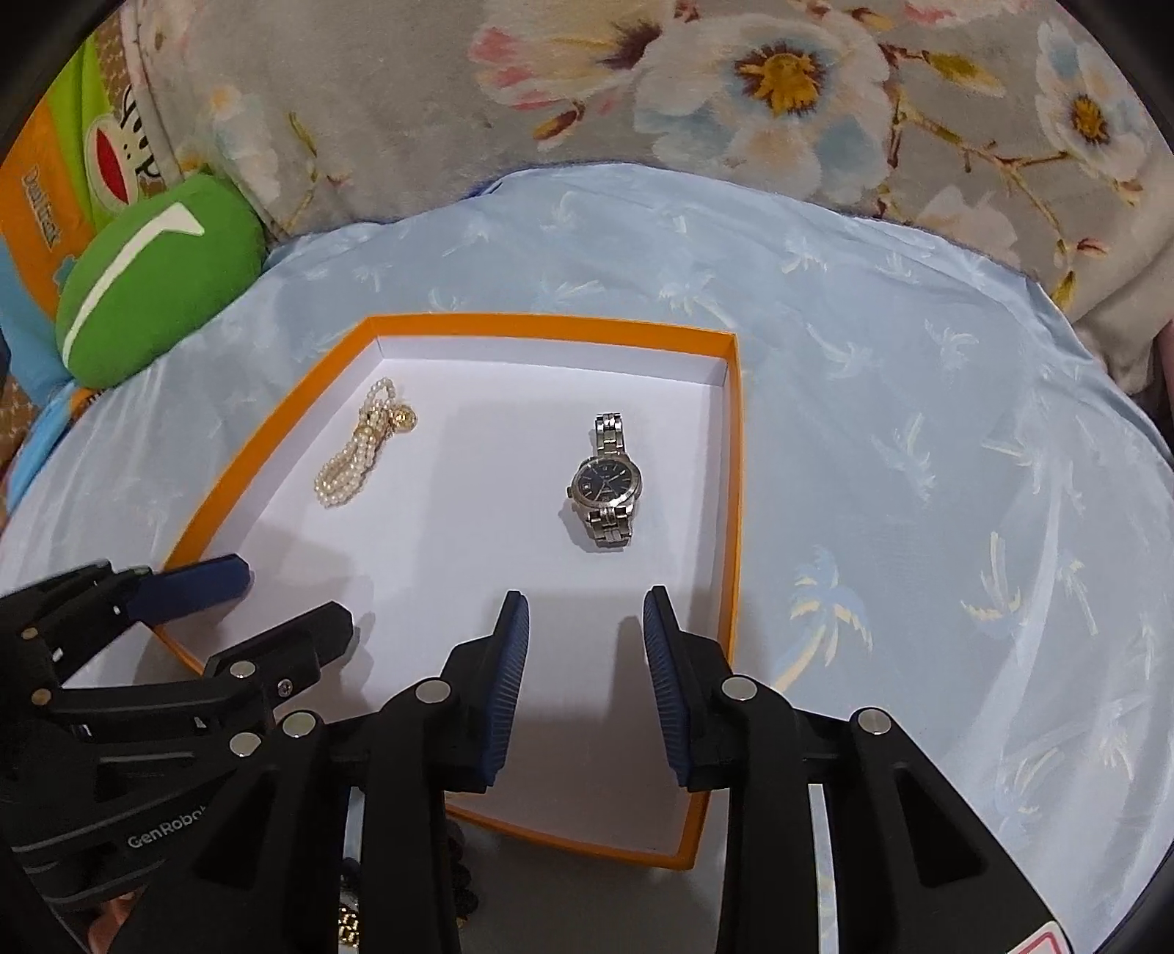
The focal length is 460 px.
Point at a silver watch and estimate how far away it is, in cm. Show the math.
Position in the image: (605, 488)
Edge pixels: (577, 472), (641, 487)
Apparent size = √((641 - 577)² + (487 - 472)²) = 66 px
Physical size ≈ 2.3 cm
Distance = focal length × physical size / apparent size = 460 × 2.3 / 66 = 16.0 cm
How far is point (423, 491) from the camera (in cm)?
18.2
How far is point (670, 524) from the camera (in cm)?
16.7
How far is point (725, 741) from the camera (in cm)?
6.8
